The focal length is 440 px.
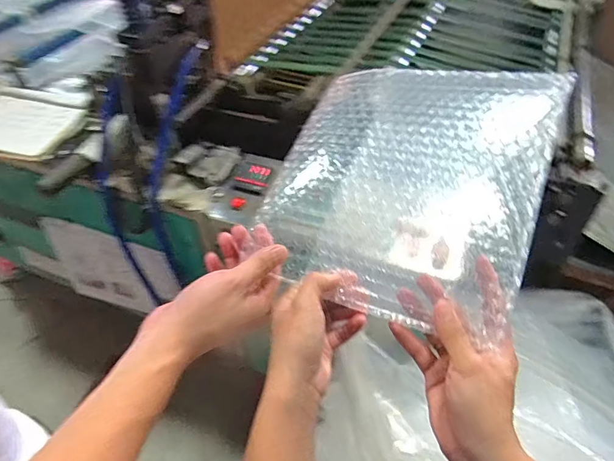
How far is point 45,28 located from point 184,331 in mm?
1367

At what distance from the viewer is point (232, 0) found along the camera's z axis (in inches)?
41.68

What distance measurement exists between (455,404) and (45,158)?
3.382 feet

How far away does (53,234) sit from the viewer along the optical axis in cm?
114.1

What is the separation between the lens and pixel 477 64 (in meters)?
0.989

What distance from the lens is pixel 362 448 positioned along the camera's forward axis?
0.661m

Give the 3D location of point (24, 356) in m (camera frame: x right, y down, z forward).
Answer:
(-0.998, 0.443, 1.551)

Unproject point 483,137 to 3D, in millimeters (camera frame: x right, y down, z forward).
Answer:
(149, -78, 370)

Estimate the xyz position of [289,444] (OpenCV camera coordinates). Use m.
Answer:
(-0.012, 0.150, 0.309)

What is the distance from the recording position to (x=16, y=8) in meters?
1.362

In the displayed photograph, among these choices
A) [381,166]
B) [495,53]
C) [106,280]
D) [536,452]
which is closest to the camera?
[381,166]

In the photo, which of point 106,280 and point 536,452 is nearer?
point 536,452

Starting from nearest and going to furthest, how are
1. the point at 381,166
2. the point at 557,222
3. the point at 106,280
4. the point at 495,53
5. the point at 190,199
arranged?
the point at 381,166 < the point at 557,222 < the point at 190,199 < the point at 495,53 < the point at 106,280

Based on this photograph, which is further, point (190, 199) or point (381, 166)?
point (190, 199)

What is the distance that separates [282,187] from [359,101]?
0.117 meters

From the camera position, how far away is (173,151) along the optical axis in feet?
3.120

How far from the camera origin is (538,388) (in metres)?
0.684

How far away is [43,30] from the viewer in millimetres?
1296

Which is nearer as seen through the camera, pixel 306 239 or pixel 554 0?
pixel 306 239

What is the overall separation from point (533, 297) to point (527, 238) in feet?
2.207

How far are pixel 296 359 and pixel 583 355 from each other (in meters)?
0.726

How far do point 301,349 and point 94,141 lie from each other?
786mm

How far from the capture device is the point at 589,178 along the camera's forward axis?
72.4 cm
